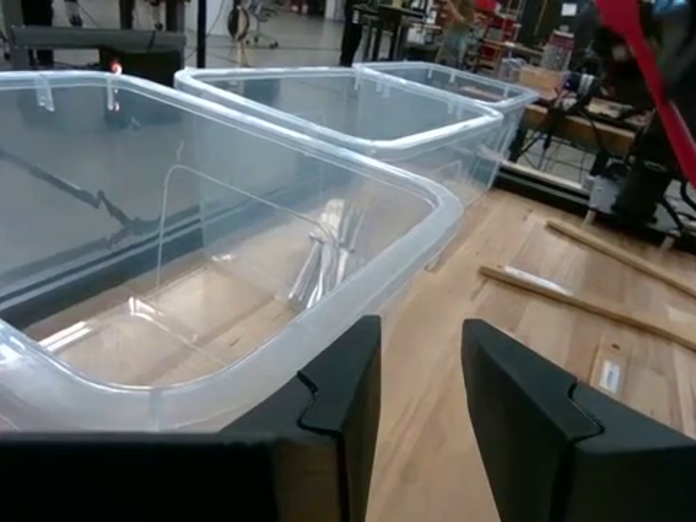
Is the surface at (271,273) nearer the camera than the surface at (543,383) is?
no
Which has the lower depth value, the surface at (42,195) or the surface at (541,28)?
the surface at (42,195)
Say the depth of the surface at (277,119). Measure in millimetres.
298 millimetres
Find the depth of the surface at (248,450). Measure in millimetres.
36 millimetres
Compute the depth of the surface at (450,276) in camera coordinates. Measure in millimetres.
451 millimetres
